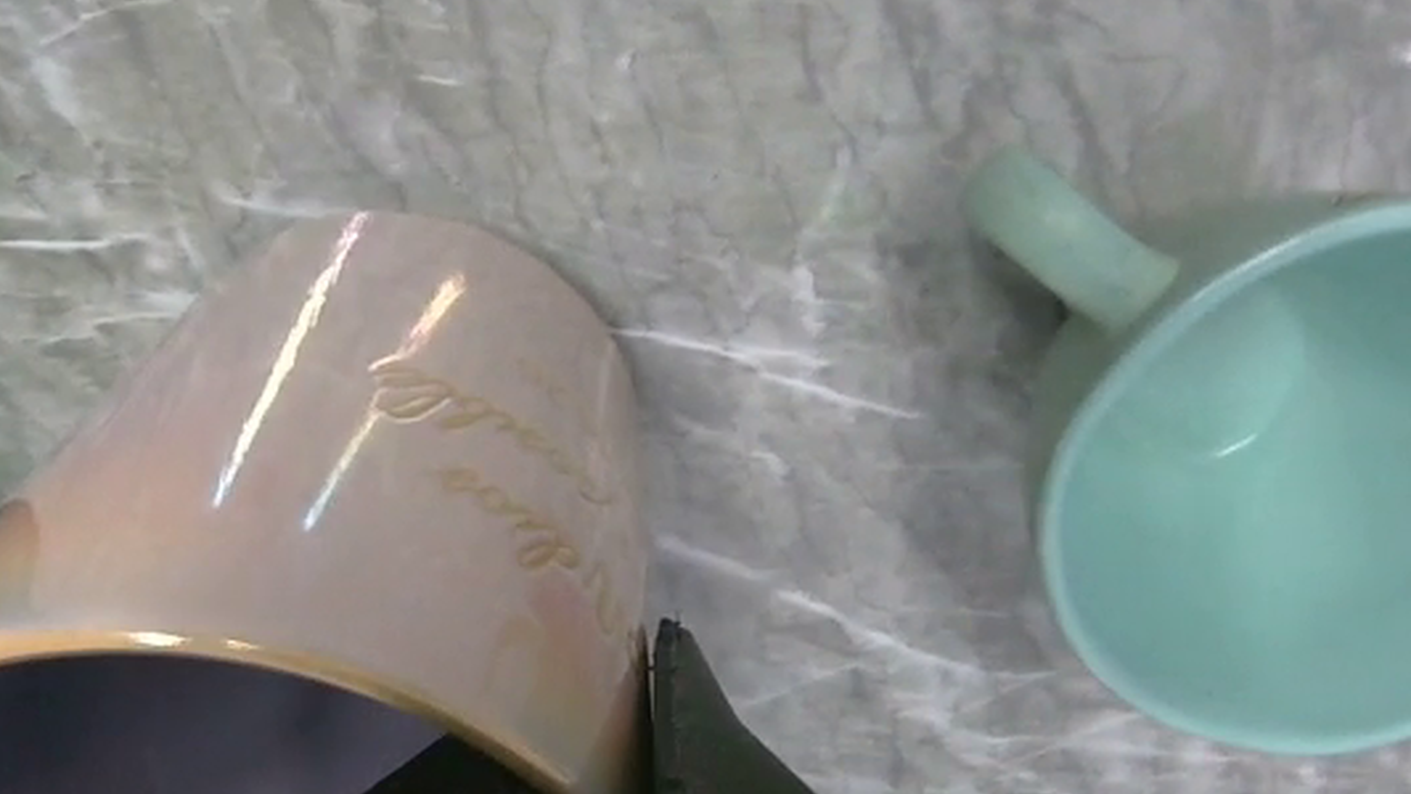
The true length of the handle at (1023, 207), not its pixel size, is 2.9cm.
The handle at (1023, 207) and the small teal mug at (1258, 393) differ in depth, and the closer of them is the handle.
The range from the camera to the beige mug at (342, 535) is 9.8cm.
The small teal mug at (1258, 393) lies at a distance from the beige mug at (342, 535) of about 17.6cm.
